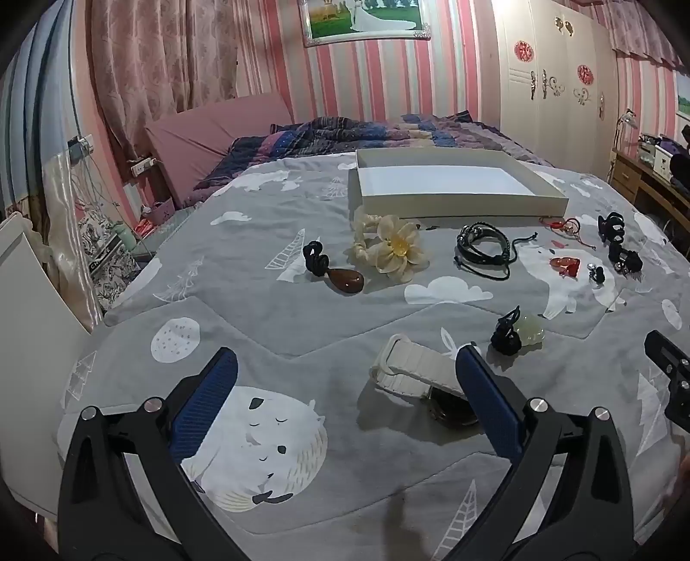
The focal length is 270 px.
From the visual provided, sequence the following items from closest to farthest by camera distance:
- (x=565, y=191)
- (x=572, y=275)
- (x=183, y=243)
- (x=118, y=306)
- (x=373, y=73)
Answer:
(x=572, y=275) < (x=118, y=306) < (x=183, y=243) < (x=565, y=191) < (x=373, y=73)

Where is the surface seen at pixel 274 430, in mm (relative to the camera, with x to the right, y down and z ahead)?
(-46, 101, 148)

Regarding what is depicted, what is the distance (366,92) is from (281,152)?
1.604 metres

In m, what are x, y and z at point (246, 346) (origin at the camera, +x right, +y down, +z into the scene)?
(-0.080, 0.058, 0.203)

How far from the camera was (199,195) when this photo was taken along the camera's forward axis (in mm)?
1309

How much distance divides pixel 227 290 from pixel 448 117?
2963 millimetres

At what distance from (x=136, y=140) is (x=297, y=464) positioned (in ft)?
5.605

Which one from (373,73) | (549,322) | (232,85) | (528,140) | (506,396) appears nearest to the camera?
(506,396)

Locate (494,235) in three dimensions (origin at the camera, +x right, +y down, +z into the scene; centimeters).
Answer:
(17.8, -4.8, 27.9)

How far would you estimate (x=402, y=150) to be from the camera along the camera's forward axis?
0.479 m

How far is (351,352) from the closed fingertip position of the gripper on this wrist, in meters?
0.065

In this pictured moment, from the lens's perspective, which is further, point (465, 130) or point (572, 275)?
point (465, 130)

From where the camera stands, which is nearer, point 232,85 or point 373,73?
point 232,85

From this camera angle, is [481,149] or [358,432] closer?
[358,432]

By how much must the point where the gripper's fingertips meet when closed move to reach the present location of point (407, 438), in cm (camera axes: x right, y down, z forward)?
(3.8, 6.3, 0.5)

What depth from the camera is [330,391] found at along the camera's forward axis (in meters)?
0.168

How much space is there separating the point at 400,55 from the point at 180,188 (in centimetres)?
250.8

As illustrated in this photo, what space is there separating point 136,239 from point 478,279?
4.791 ft

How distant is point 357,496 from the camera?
0.364 ft

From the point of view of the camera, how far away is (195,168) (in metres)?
1.396

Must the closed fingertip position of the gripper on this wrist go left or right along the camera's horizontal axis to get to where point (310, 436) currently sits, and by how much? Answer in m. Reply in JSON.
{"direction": "left", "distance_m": 0.021}

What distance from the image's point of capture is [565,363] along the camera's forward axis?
14.8 centimetres

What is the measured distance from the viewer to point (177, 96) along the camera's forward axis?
1.210 meters

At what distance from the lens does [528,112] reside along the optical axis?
1683 millimetres

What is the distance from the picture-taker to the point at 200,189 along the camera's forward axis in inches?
52.84

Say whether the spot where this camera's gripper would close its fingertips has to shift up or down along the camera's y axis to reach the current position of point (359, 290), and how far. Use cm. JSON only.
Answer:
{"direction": "up", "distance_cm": 2.1}

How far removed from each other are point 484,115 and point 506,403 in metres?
3.127
